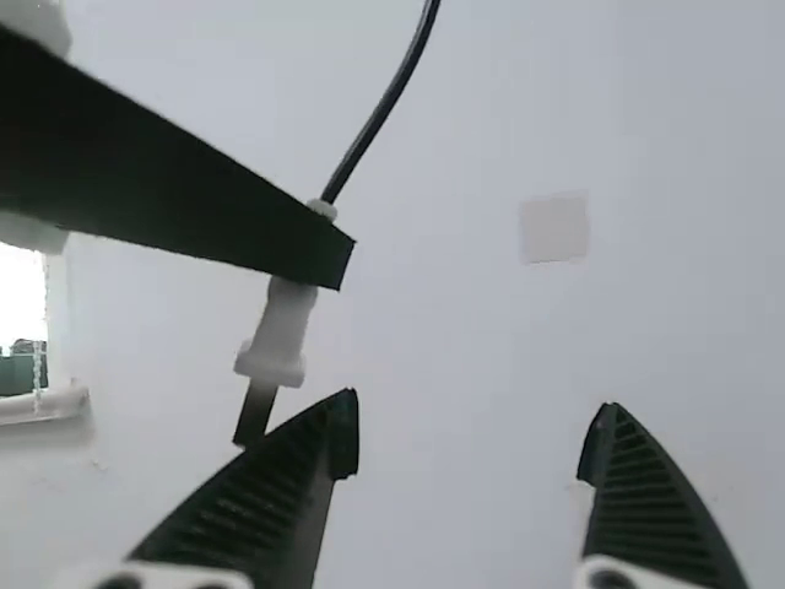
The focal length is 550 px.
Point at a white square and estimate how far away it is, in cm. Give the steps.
Pixel: (555, 221)
Opposite edges: (552, 195), (557, 260)
Size in pixels = √((557 - 552)² + (260 - 195)²) = 65 px
Actual size ≈ 5.4 cm
Distance = focal length · actual size / size in pixels = 550 · 5.4 / 65 = 45.7 cm
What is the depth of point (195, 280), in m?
0.601
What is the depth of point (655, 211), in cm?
43.3
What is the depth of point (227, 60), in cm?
57.8
